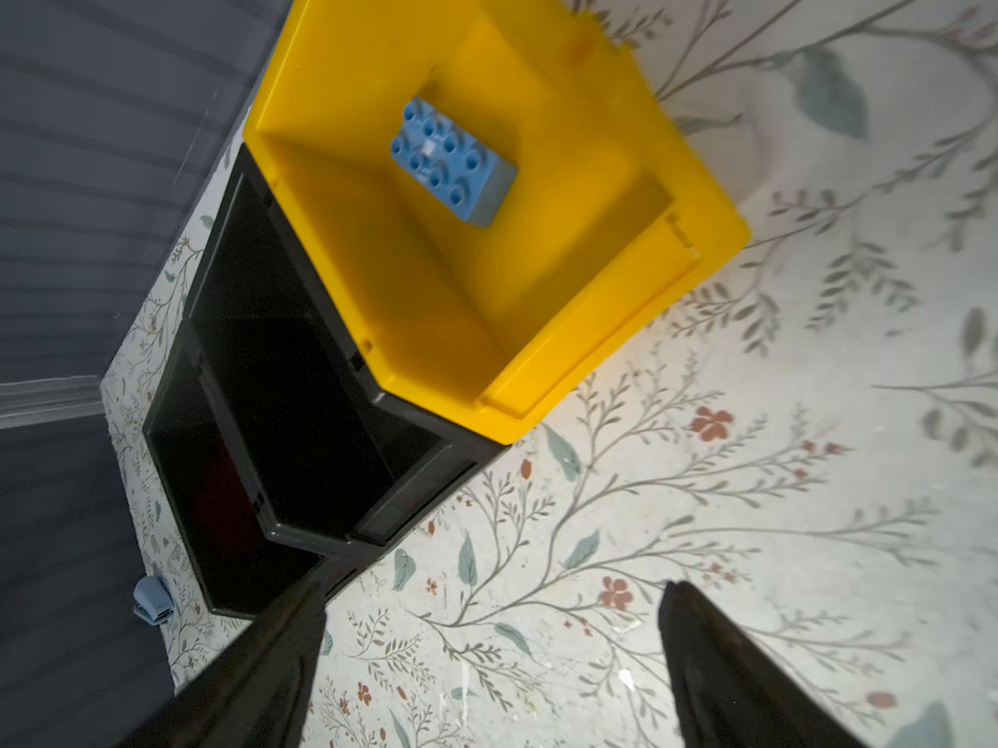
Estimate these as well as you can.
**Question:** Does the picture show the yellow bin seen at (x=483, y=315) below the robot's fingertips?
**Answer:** no

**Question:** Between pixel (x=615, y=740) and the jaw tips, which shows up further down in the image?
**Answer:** pixel (x=615, y=740)

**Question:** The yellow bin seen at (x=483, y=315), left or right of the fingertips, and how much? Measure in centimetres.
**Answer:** 0.9 centimeters left

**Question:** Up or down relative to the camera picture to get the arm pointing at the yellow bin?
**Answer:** up

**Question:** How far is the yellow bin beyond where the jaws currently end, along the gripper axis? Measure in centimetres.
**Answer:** 14.8 centimeters

